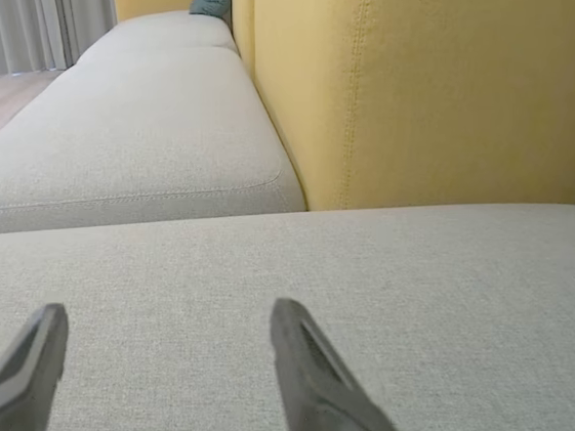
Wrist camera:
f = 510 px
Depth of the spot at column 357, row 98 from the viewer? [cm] 62.4 cm
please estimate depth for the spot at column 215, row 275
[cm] 40.2 cm
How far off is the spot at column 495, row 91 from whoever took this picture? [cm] 62.1 cm
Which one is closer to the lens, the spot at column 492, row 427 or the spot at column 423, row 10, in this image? the spot at column 492, row 427
